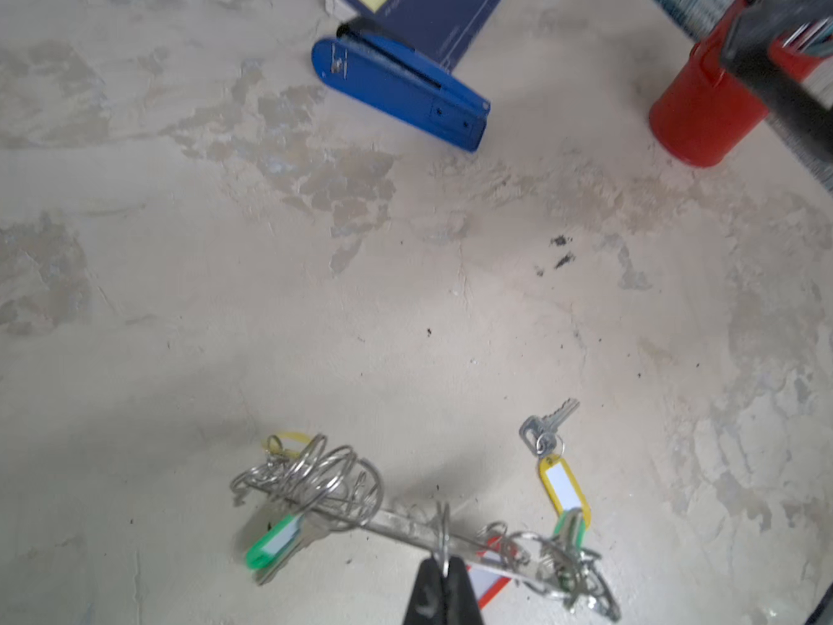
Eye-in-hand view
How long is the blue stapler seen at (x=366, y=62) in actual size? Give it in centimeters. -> 14.7 cm
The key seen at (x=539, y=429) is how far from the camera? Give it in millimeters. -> 293 mm
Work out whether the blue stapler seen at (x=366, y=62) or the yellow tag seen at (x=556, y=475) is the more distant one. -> the blue stapler
